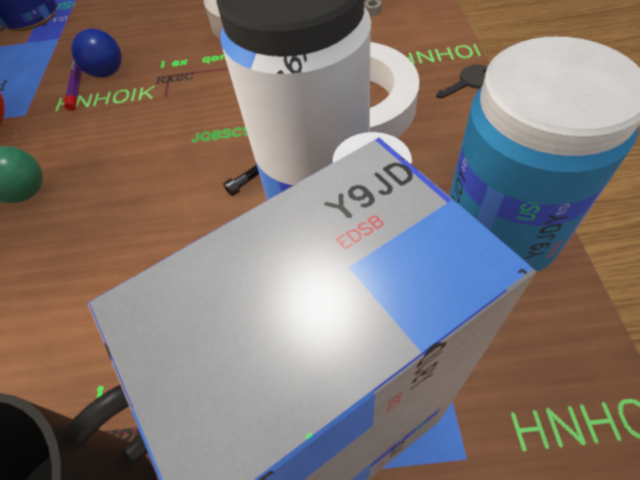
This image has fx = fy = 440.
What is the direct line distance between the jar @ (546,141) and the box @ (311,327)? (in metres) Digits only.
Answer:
0.144
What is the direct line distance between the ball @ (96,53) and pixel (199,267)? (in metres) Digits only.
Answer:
0.382
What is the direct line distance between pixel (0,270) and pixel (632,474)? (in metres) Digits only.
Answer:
0.399
